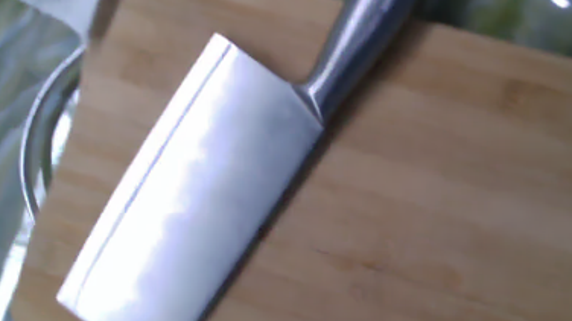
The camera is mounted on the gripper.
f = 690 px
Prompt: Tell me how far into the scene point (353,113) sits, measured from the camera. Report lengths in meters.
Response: 0.374

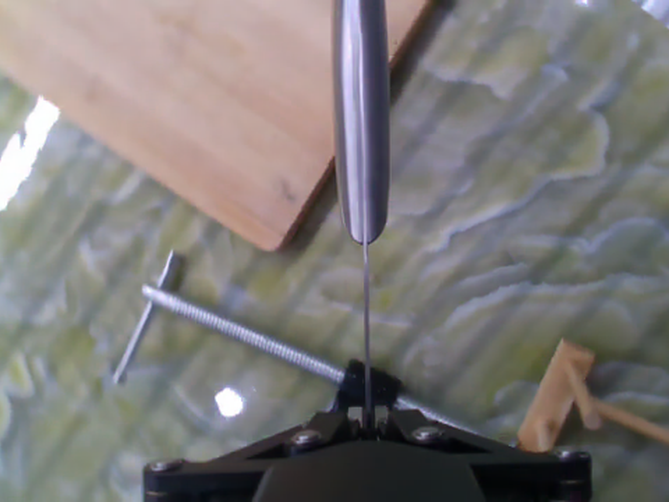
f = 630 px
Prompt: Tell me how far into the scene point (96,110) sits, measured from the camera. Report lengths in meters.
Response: 0.463

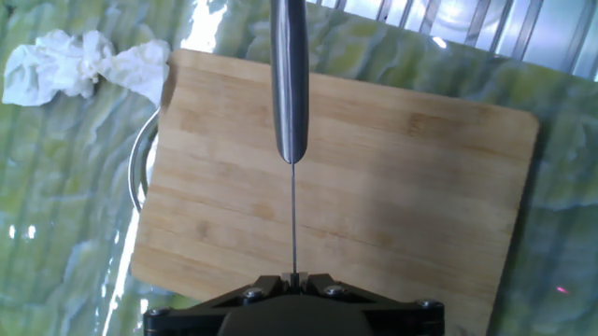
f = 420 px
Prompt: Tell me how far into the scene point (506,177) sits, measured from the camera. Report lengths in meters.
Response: 0.345

